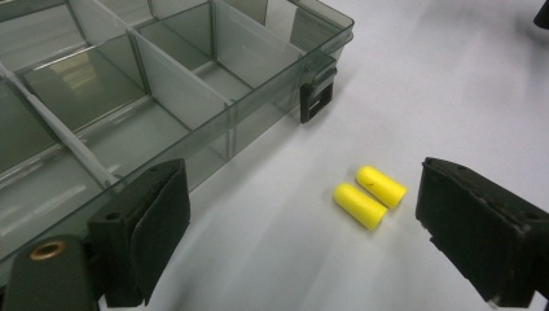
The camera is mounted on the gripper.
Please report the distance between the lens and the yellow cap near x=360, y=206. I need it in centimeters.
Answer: Estimated at 12.8 centimeters.
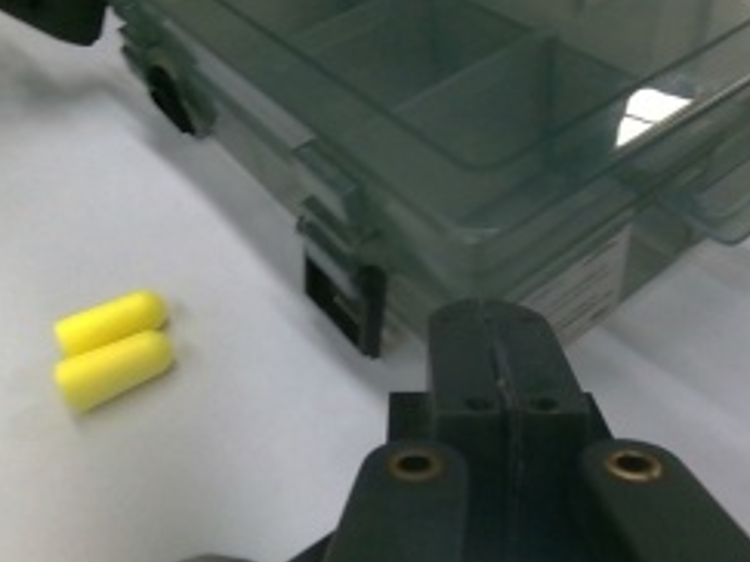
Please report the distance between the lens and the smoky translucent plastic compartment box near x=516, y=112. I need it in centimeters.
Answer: Estimated at 13.2 centimeters.
